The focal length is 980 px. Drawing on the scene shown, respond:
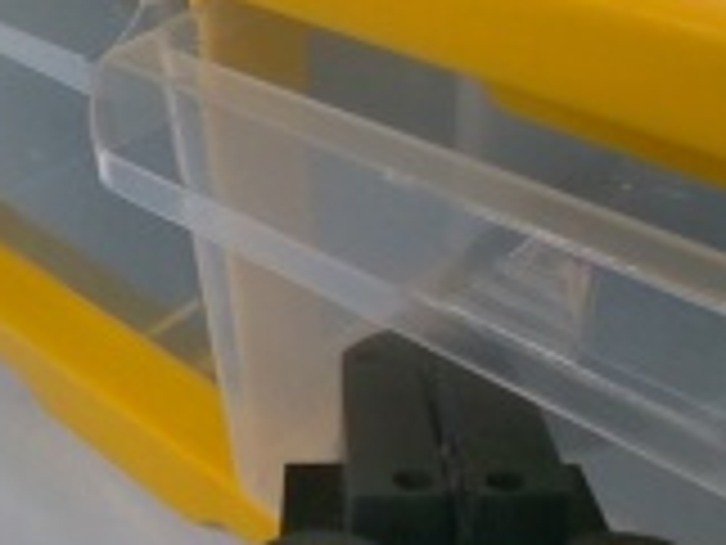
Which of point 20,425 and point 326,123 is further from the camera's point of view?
point 20,425

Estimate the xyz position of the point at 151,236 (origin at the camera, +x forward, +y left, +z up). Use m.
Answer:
(0.179, 0.039, 0.006)

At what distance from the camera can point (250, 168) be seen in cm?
9.8

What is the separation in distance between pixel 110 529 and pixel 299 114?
125mm

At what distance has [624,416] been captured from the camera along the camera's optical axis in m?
0.08

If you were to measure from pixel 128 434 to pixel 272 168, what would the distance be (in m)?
0.10

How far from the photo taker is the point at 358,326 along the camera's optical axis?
11.7 centimetres

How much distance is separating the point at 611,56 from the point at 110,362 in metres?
0.13

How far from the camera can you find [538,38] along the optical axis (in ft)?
0.30

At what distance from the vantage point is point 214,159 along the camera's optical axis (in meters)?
0.10

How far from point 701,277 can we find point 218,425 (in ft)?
0.40

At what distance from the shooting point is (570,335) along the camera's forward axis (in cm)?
8.2

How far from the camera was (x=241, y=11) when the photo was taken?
100 millimetres

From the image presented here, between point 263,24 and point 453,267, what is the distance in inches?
1.30

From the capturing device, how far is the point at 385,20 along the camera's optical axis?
10.3 cm

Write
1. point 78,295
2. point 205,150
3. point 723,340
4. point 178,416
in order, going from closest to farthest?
point 723,340
point 205,150
point 178,416
point 78,295

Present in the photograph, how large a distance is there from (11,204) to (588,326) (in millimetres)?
162

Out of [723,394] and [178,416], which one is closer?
[723,394]

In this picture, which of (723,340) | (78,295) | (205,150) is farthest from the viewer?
(78,295)

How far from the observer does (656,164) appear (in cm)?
7.9

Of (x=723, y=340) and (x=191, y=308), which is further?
(x=191, y=308)

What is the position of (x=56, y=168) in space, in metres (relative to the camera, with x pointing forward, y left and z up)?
(0.191, 0.060, 0.020)

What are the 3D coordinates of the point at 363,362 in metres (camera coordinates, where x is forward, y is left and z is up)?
(0.109, 0.000, -0.010)
